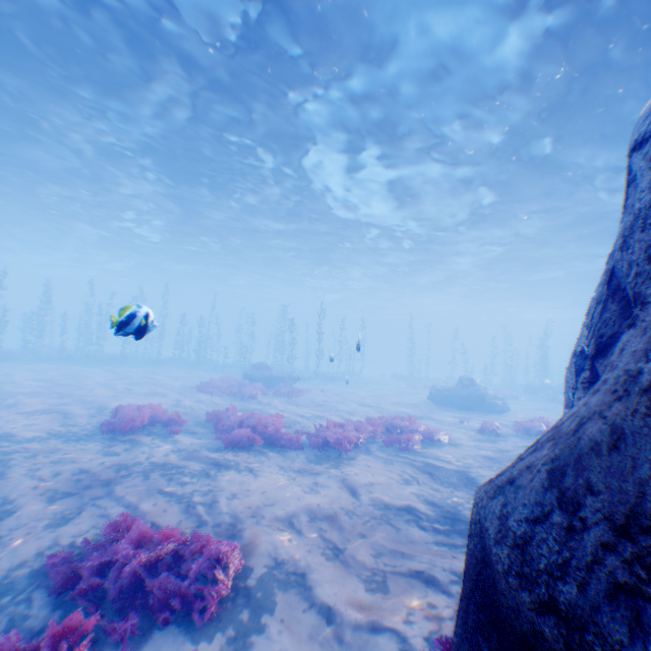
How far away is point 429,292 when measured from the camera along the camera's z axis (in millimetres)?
47875

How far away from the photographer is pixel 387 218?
23.0 m

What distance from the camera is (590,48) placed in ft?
31.8

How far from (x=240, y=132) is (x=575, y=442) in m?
17.0

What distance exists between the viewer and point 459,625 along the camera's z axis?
2682 mm

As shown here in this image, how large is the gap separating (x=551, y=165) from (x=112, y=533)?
2049 cm

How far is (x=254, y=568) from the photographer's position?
15.2 ft

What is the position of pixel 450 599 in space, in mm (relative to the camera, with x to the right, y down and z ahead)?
(1511, 3324, 3947)

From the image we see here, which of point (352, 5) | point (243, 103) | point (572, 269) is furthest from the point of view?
point (572, 269)

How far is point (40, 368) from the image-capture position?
2305cm

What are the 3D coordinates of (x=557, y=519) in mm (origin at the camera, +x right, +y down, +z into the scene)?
(1456, 1214, 2039)

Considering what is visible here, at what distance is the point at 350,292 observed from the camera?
176 ft

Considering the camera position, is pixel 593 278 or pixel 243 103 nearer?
pixel 243 103

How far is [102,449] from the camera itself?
8617mm

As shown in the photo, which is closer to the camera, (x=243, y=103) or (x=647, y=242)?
(x=647, y=242)

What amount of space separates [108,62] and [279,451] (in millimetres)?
14839

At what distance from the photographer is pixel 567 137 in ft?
44.3

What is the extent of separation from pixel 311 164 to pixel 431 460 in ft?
49.2

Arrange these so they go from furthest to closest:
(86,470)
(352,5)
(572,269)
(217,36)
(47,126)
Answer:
(572,269)
(47,126)
(217,36)
(352,5)
(86,470)

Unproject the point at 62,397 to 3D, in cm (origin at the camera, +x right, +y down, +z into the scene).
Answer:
(-1168, 318, 1445)

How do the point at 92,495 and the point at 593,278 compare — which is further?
the point at 593,278

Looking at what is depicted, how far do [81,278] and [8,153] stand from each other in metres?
53.4

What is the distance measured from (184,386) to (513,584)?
21540 millimetres
